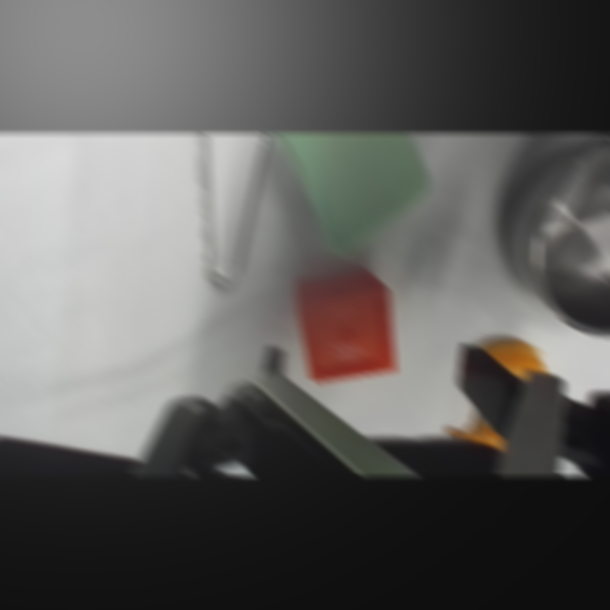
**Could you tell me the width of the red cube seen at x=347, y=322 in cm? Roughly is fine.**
Close to 5 cm.

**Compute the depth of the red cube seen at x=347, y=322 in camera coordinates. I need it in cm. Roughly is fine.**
It's 20 cm away.

